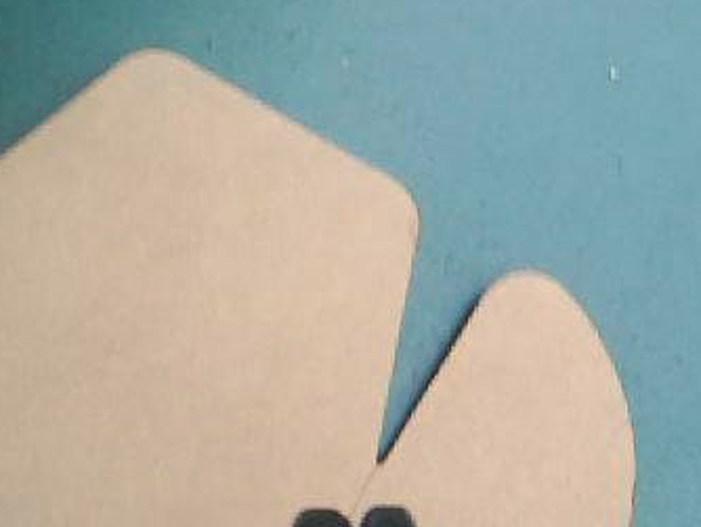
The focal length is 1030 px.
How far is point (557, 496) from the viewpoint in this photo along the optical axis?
0.385 meters

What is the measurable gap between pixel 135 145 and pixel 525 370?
0.553 feet

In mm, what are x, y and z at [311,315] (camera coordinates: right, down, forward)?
(-14, 19, 382)

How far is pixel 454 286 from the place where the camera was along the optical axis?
397 millimetres

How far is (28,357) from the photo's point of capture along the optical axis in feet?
1.169

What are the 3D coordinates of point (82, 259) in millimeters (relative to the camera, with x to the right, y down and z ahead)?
(-95, -1, 368)

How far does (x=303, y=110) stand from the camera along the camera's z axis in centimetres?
40.1

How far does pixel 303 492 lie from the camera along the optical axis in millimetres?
366

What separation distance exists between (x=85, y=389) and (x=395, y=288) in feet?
0.392

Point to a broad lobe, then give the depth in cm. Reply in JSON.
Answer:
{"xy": [152, 276], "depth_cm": 37.2}

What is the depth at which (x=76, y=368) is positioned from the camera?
1.178 feet

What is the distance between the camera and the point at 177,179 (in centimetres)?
38.3

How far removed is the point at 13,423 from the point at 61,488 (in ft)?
0.090

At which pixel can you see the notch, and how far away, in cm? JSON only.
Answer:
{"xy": [391, 433], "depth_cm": 37.9}

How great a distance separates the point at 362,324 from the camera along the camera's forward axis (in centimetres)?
38.6

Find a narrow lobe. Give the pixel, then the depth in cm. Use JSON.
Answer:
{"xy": [538, 425], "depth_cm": 39.1}

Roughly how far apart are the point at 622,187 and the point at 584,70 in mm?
51
